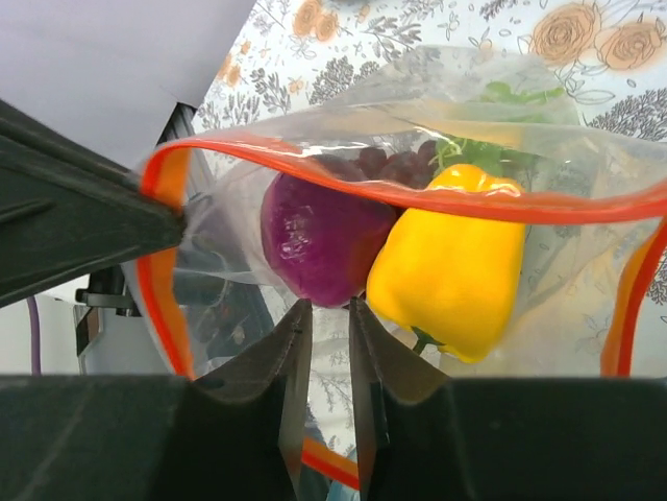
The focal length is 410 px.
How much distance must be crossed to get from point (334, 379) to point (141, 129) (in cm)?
51.6

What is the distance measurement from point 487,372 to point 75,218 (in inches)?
9.61

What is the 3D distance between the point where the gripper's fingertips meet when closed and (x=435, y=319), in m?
0.06

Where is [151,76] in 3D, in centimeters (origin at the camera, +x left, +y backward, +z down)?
(26.1, -58.1, -25.5)

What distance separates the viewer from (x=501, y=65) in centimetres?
28.2

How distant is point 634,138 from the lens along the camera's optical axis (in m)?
0.22

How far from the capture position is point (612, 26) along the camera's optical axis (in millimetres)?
237

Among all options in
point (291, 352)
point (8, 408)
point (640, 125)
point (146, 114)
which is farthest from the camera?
point (146, 114)

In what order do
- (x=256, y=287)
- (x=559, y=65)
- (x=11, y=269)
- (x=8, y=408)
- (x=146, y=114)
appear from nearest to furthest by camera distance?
(x=8, y=408) → (x=11, y=269) → (x=559, y=65) → (x=256, y=287) → (x=146, y=114)

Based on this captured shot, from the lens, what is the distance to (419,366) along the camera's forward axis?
3.36 inches

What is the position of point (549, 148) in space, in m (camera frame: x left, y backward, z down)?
(-0.127, -0.240, -0.063)

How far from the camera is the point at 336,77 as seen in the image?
39.7cm

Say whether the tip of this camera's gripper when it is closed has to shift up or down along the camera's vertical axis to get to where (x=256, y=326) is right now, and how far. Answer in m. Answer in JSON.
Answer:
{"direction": "down", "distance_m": 0.056}

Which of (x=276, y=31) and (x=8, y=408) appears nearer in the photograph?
(x=8, y=408)

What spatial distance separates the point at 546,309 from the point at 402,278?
11.9cm

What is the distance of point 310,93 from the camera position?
42.1 cm

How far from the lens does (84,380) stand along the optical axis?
3.4 centimetres

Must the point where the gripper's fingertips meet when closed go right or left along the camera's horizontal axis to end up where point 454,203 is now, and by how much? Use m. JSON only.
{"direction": "right", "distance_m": 0.031}

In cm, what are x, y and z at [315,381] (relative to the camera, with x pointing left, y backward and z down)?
(1.7, -36.9, 11.4)

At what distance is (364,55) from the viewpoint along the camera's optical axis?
0.37 meters

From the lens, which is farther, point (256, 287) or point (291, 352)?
point (256, 287)

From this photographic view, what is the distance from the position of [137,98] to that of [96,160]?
0.56 meters

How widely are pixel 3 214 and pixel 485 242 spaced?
16.9 centimetres

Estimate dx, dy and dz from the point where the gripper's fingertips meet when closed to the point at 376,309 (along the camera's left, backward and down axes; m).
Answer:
(-0.022, -0.044, 0.006)

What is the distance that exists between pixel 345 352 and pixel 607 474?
0.33m

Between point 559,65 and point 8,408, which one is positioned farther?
point 559,65

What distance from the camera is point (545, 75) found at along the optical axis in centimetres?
26.0
